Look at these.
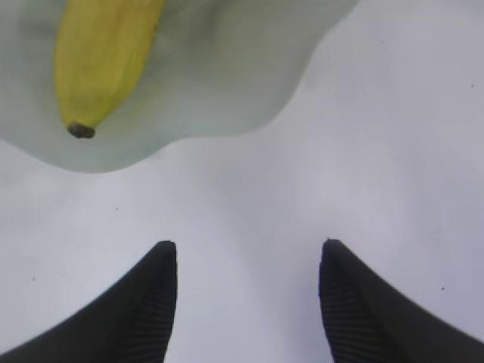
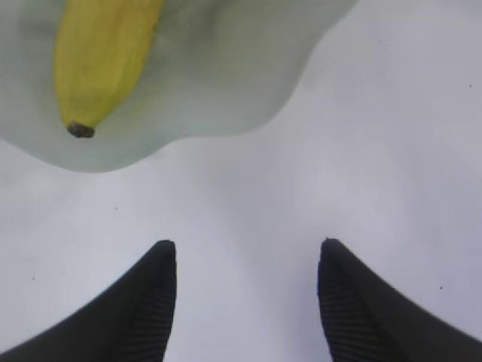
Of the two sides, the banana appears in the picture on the left.
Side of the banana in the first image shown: left.
